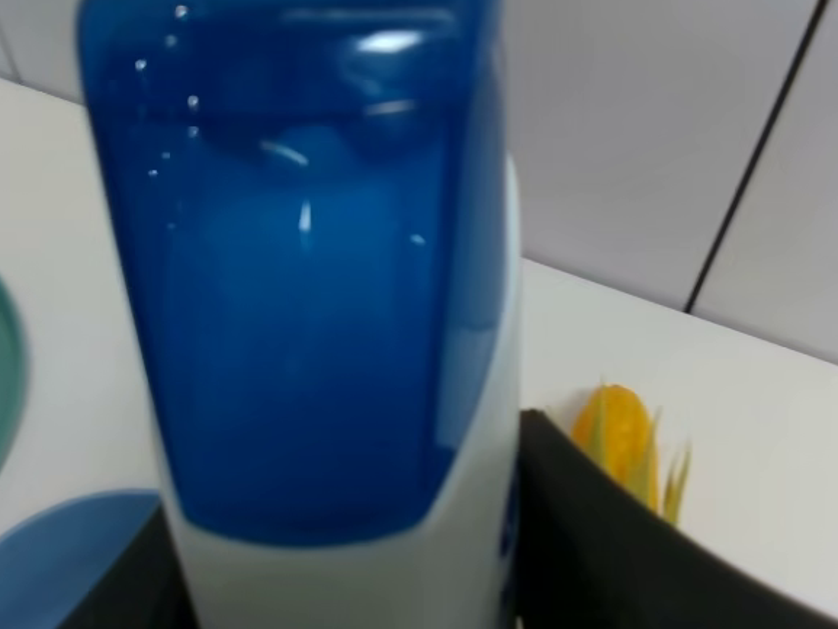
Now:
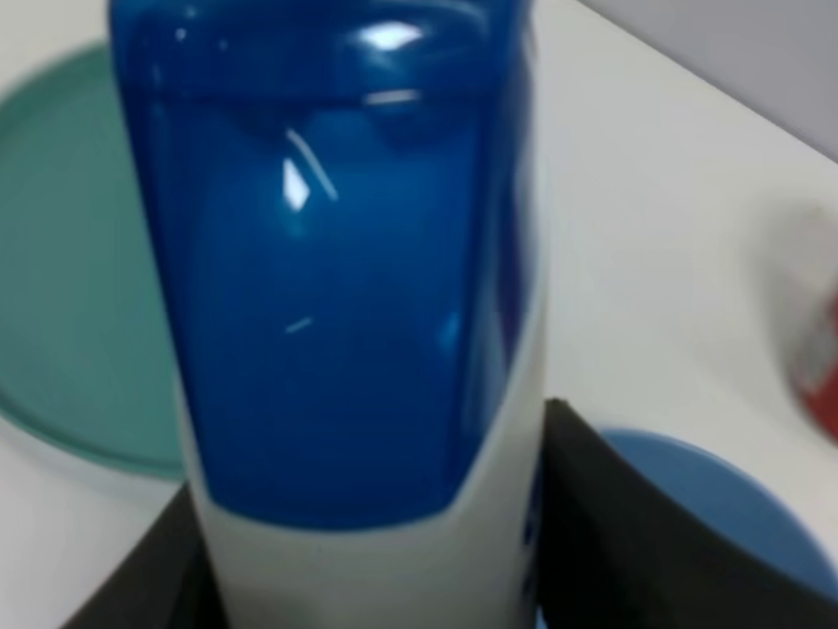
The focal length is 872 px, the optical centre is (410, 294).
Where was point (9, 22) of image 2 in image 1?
out of view
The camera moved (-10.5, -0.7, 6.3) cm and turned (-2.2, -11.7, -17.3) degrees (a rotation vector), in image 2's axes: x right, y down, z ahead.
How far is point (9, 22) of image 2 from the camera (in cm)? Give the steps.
In image 1: out of view, so can't triangulate
Depth ≈ 41.6 cm
